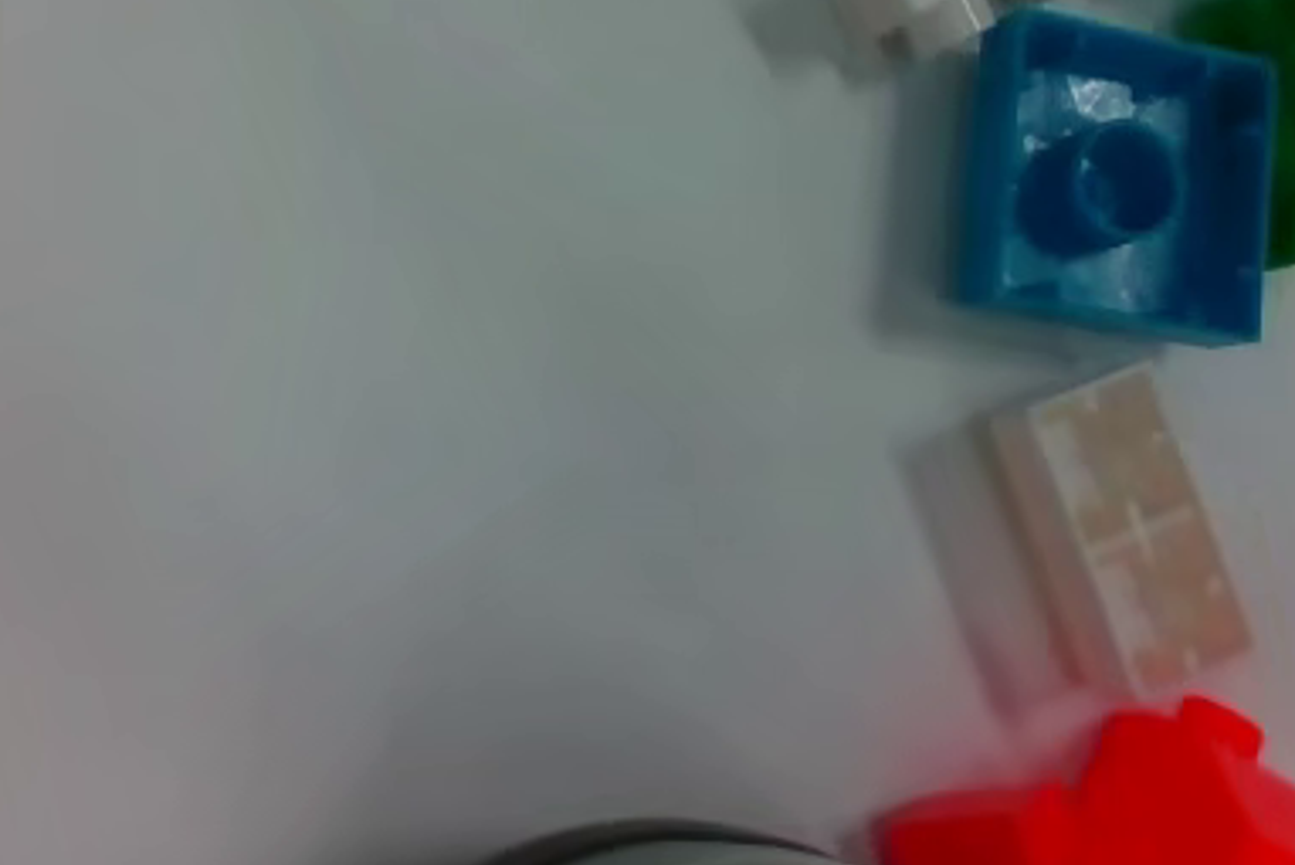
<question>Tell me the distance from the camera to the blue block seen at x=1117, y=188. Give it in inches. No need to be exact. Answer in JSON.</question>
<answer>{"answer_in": 9}</answer>
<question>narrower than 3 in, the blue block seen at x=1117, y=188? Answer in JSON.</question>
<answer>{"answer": true}</answer>
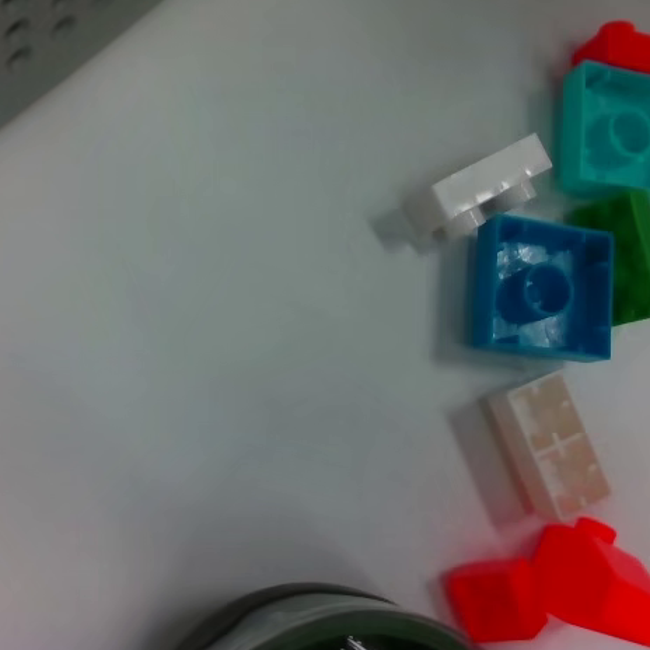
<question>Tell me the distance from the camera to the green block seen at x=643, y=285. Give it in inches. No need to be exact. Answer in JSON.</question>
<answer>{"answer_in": 8}</answer>
